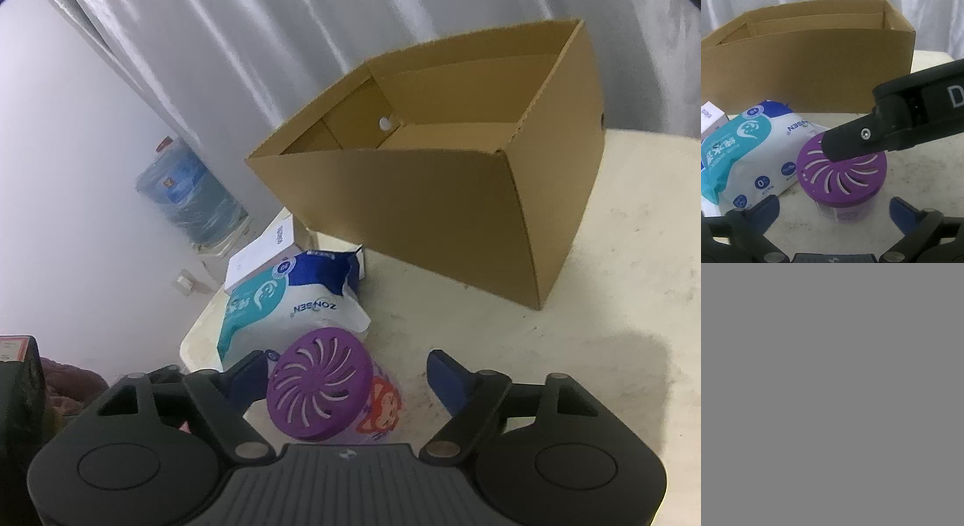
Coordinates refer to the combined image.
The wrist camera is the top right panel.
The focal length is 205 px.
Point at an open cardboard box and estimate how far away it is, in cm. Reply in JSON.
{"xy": [801, 68], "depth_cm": 20.8}
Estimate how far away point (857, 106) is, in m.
0.243
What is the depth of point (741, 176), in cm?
14.5
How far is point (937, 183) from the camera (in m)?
0.181
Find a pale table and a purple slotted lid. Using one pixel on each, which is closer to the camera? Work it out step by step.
Pale table: pixel (955, 178), depth ~ 18.1 cm
Purple slotted lid: pixel (842, 173), depth ~ 13.9 cm
Comparison: 13.9 < 18.1
Answer: purple slotted lid
